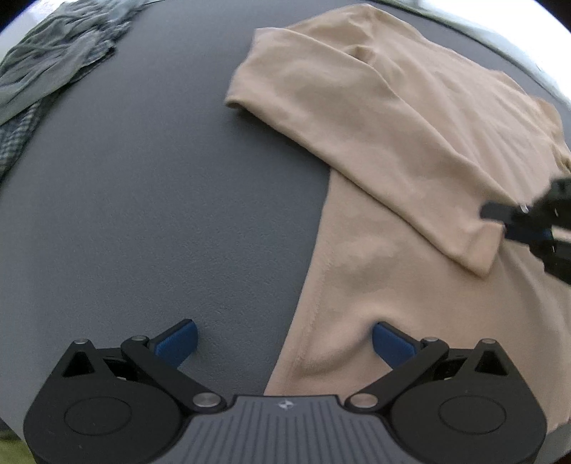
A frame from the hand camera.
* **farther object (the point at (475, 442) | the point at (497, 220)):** the point at (497, 220)
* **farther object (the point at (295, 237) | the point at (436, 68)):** the point at (436, 68)
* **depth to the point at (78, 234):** 16.4 cm
